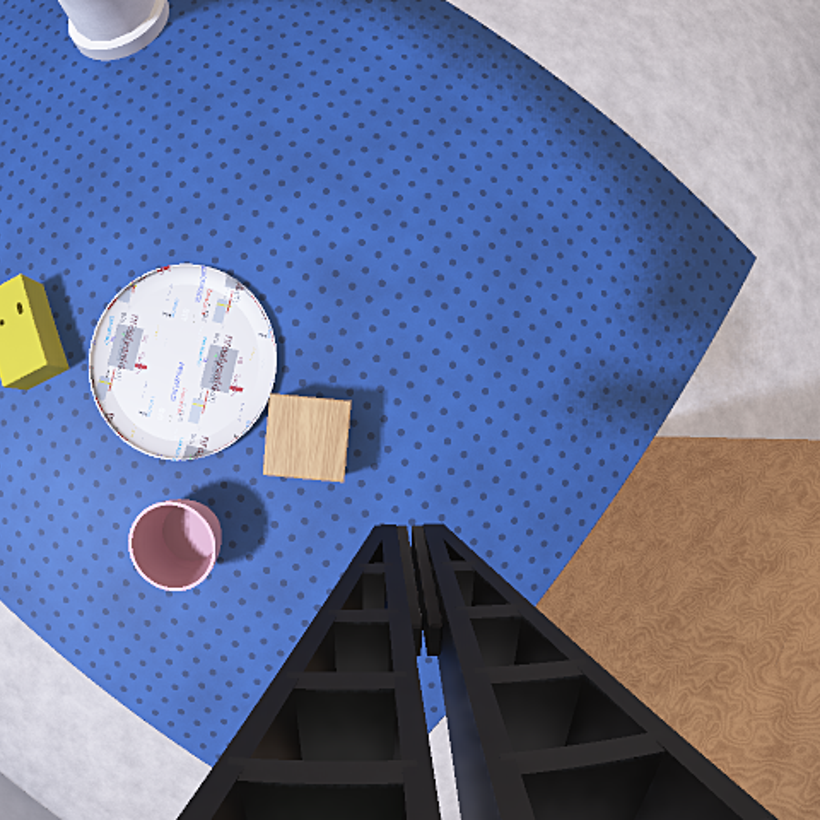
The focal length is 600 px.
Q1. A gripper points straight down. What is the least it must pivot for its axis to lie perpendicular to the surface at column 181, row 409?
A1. 0 deg

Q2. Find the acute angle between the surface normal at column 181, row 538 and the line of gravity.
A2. 0 deg

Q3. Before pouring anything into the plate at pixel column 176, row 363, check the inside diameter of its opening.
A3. 14 centimetres

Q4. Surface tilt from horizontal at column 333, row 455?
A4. 0 deg

